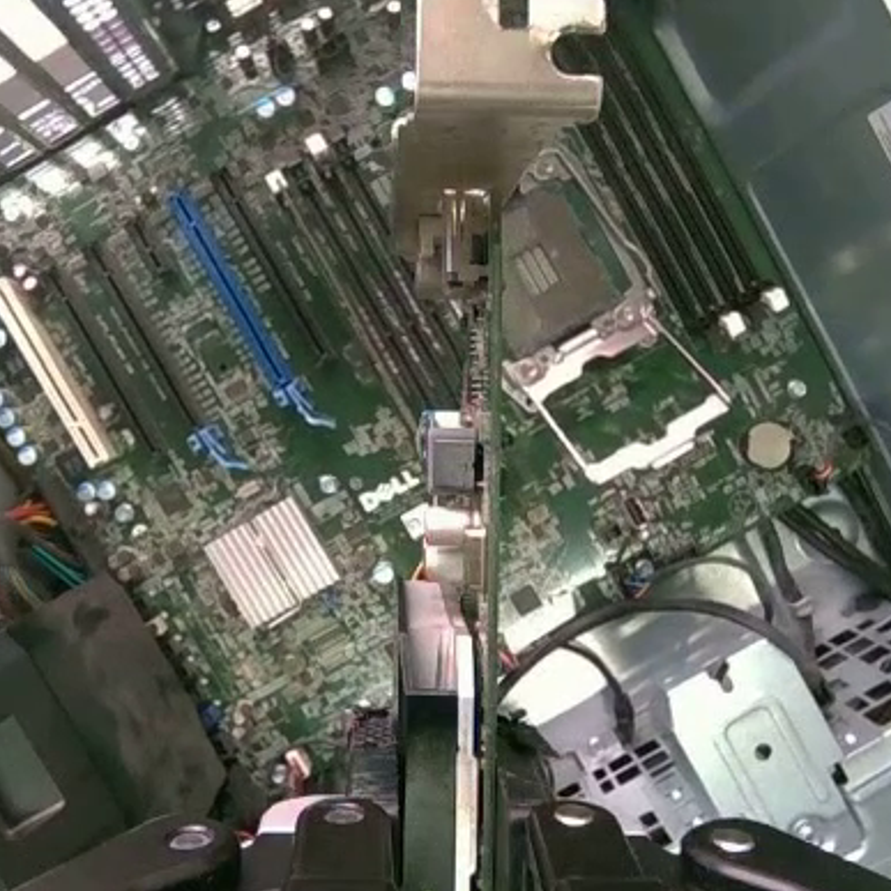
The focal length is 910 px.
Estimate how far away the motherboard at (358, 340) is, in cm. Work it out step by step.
Physical span ≈ 30.8 cm
Edge pixels: (75, 504), (707, 139)
Span in pixels = √((707 - 75)² + (504 - 139)²) = 730 px
Distance = focal length · physical span / span in pixels = 910 · 30.8 / 730 = 38.4 cm
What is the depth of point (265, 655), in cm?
39.4
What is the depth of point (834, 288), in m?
0.35
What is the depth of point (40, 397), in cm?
38.4
